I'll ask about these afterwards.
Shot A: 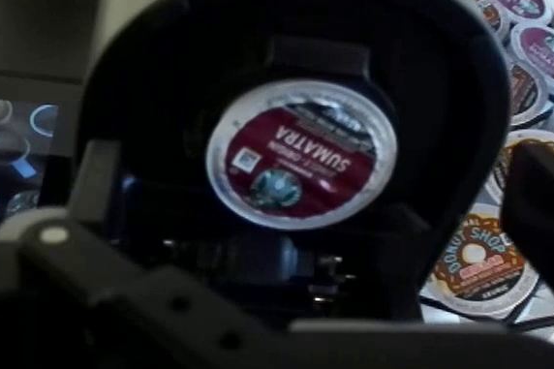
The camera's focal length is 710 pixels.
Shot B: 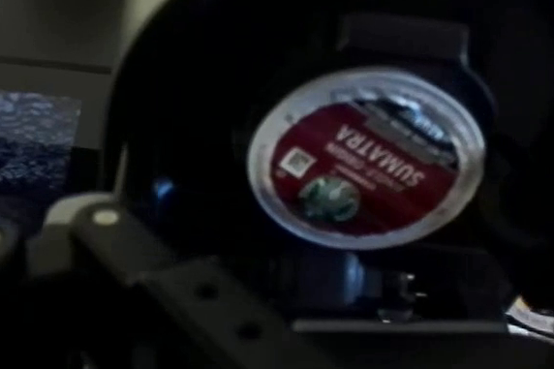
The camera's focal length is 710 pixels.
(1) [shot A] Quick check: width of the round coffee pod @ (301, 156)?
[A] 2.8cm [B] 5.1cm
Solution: [B]
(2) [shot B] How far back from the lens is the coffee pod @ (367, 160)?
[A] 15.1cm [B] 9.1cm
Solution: [A]
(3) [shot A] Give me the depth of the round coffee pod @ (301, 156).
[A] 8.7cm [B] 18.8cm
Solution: [B]
